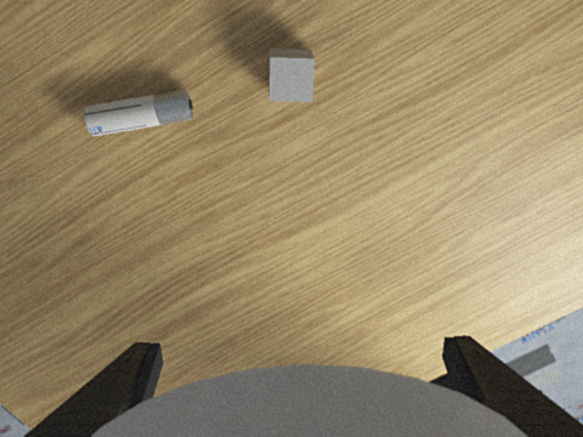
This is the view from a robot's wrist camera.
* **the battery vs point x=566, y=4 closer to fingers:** The battery
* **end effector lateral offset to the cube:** Left by 0.4 centimetres
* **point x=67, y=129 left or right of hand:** Left
